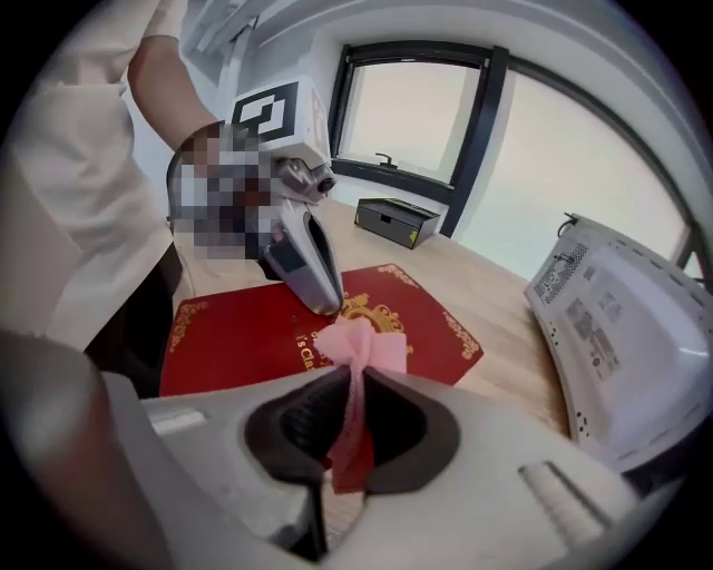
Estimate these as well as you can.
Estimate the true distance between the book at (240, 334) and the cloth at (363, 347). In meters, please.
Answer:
0.104 m
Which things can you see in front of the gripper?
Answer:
I can see a red book-like item with gold decoration, a pink piece of fabric, a small dark box and a white plastic basket-like object.
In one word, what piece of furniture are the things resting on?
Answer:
Table
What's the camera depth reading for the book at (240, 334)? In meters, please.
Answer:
0.121 m
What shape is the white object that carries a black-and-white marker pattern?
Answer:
It is shaped like a cube.
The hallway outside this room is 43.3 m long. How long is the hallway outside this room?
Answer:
The hallway is 43.3 m long.
